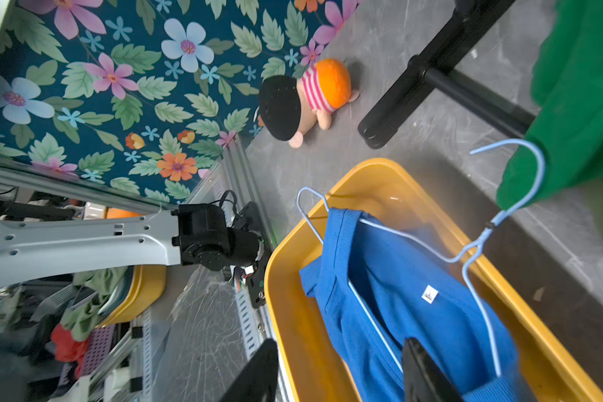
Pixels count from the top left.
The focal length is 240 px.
What's the straight-line gap from fingertip to the yellow tray at pixel x=378, y=190?
[1] 17.9 centimeters [2] 26.3 centimeters [3] 38.6 centimeters
Answer: 2
